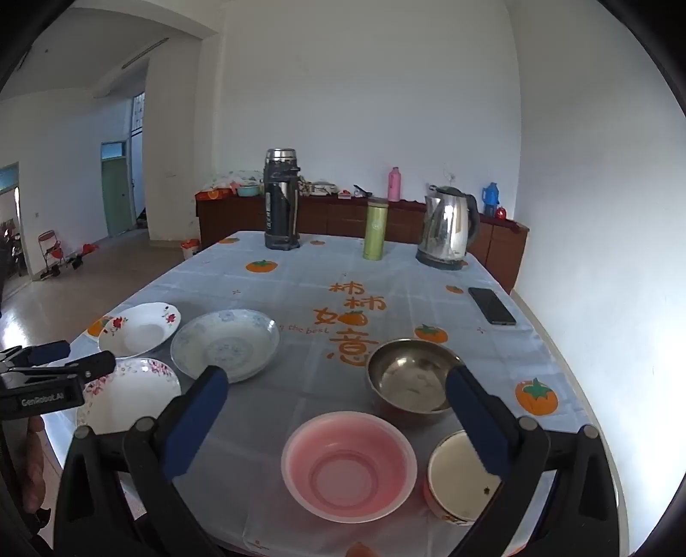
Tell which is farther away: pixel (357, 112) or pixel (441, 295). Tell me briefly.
Between pixel (357, 112) and pixel (441, 295), the greater distance from the camera belongs to pixel (357, 112).

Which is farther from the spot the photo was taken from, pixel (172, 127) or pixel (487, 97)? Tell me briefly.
Checking pixel (172, 127) against pixel (487, 97), the farther from the camera turns out to be pixel (172, 127).

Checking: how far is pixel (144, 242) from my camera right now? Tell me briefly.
The range from the camera to pixel (144, 242) is 3.76 metres.

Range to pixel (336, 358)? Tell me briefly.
The range from the camera to pixel (336, 358) is 0.39 metres.

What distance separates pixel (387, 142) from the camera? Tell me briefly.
The estimated depth of pixel (387, 142) from the camera is 2.36 metres.

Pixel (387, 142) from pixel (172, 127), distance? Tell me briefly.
Measured in 3D, the distance from pixel (387, 142) to pixel (172, 127) is 2.93 metres.

